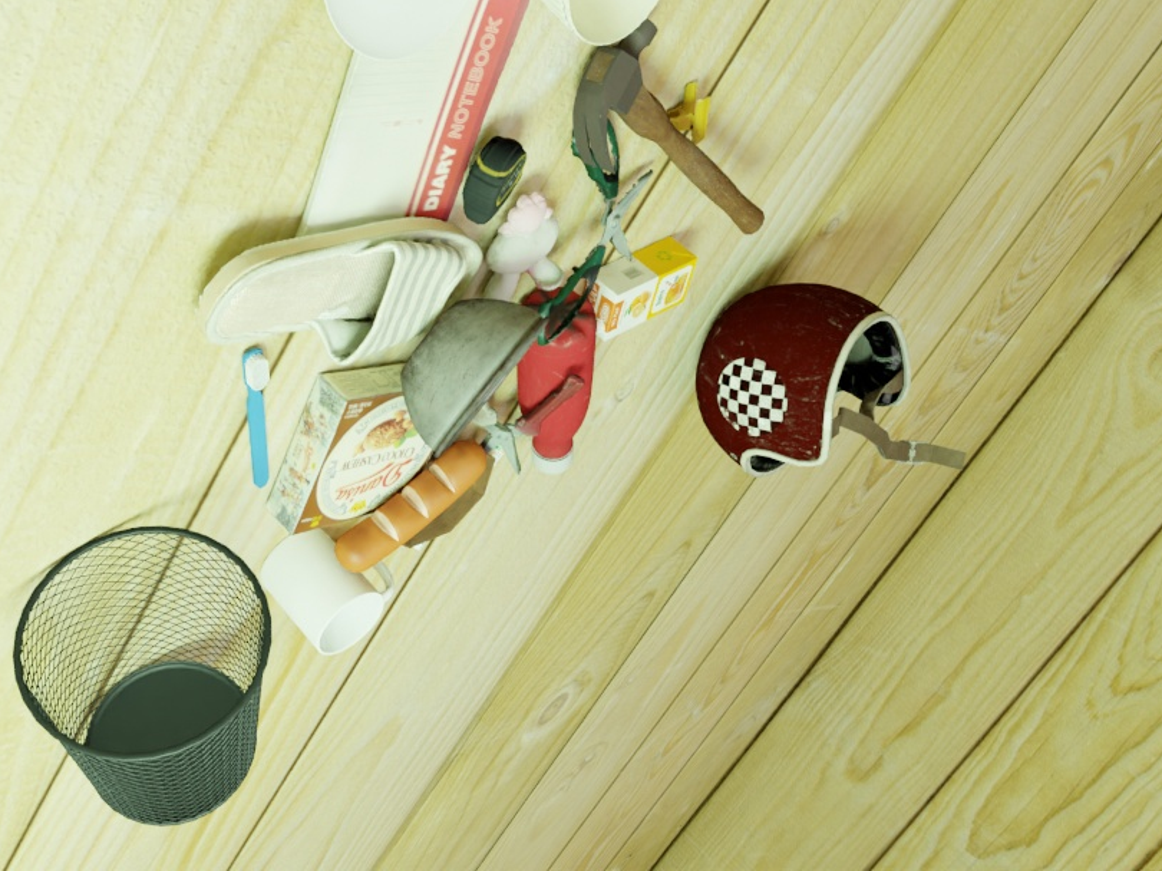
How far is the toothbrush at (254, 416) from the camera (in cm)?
104.3
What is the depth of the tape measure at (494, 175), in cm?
101.4
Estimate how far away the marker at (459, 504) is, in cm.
133.7
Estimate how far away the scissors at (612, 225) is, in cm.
113.3
